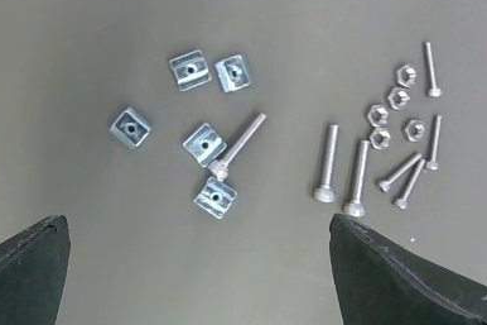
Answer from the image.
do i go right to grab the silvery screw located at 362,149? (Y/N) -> Y
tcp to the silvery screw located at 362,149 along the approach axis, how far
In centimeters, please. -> 13 cm
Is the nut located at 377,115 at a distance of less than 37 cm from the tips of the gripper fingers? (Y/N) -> Y
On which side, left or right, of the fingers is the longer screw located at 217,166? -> Right
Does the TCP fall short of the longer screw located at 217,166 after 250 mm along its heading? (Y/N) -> N
